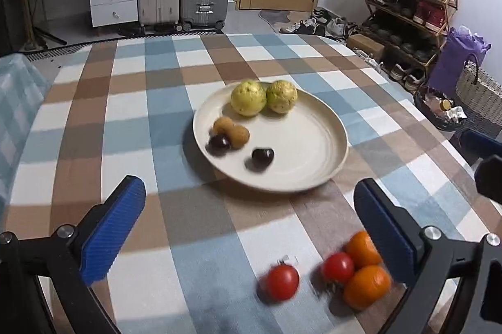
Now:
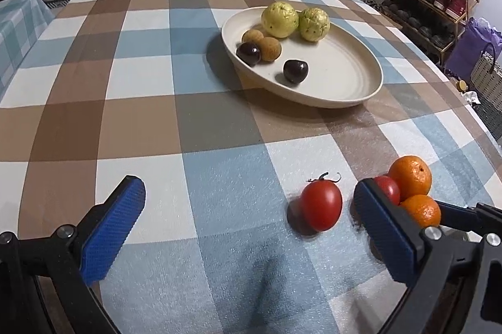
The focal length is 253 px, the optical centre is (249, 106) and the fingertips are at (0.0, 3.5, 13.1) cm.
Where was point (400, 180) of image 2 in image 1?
[355, 254]
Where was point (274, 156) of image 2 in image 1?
[245, 243]
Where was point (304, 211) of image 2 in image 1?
[268, 289]
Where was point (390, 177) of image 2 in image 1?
[346, 252]
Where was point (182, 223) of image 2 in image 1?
[175, 300]
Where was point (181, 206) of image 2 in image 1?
[173, 287]
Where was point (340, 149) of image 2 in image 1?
[304, 227]
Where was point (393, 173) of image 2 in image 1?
[350, 248]
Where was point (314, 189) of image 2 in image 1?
[276, 272]
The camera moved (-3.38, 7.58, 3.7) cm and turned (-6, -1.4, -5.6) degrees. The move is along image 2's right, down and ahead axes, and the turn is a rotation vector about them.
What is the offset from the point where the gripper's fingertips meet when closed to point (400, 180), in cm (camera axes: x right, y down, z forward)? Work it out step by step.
In image 1: (355, 254)
Lens distortion: too large to triangulate
Depth by eye ≈ 19.5 cm
Right of the camera ≈ 13.9 cm
Down from the camera ≈ 6.9 cm
From the fingertips = (right, down, depth) − fingertips = (13.9, 6.9, 19.5) − (0.0, 3.5, 13.1) = (13.9, 3.4, 6.4) cm
Would the fingertips close on that exact spot? no
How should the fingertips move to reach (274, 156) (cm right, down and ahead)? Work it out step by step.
In image 1: (245, 243)
Lens distortion: too large to triangulate
Depth by eye ≈ 22.2 cm
Right of the camera = (x − centre x) × depth ÷ focal length = (274 − 249) × 22.2 ÷ 253 = 2.2 cm
Down from the camera = (y − centre y) × depth ÷ focal length = (156 − 106) × 22.2 ÷ 253 = 4.4 cm
From the fingertips = (right, down, depth) − fingertips = (2.2, 4.4, 22.2) − (0.0, 3.5, 13.1) = (2.2, 0.9, 9.1) cm
Would the fingertips close on that exact spot? no
